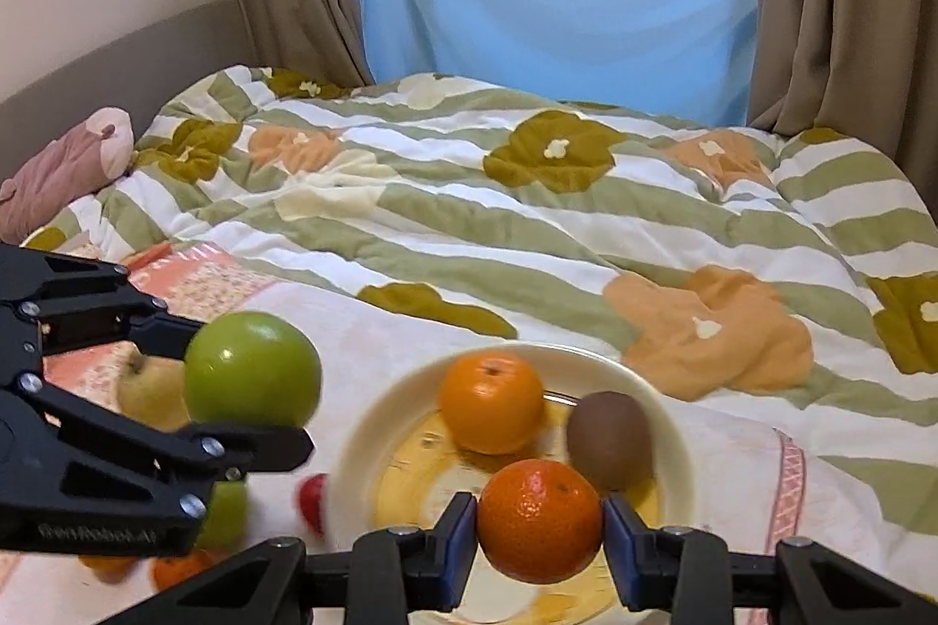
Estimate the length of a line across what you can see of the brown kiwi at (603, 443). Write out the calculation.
Real size ~ 4.7 cm
Edges: (566, 448), (652, 437)
Size in pixels = sqrt((652 - 566)**2 + (448 - 437)**2) = 87 px
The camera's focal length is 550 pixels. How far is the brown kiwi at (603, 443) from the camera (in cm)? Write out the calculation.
Depth = focal length * real size / size in pixels = 550 * 4.7 / 87 = 29.7 cm
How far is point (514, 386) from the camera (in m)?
0.302
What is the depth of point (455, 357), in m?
0.344
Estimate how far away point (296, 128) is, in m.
1.076
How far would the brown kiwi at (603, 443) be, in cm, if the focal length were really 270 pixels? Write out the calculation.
Depth = focal length * real size / size in pixels = 270 * 4.7 / 87 = 14.6 cm
